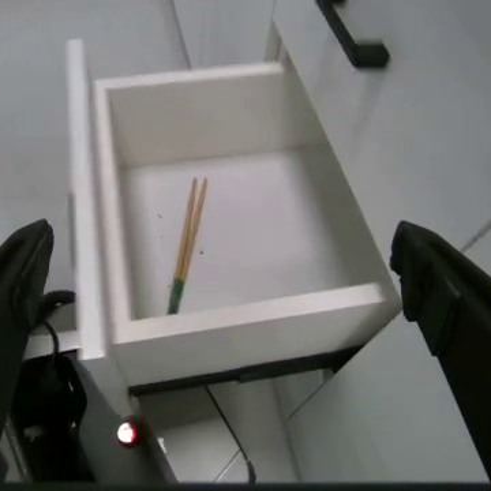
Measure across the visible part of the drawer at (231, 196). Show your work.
Actual size ≈ 33.6 cm
Endpoints: (225, 67), (241, 367)
Size in the image = √((241 - 225)² + (367 - 67)²) = 300 px
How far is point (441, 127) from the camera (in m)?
0.25
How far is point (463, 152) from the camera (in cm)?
23.9
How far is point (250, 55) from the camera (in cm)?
60.5
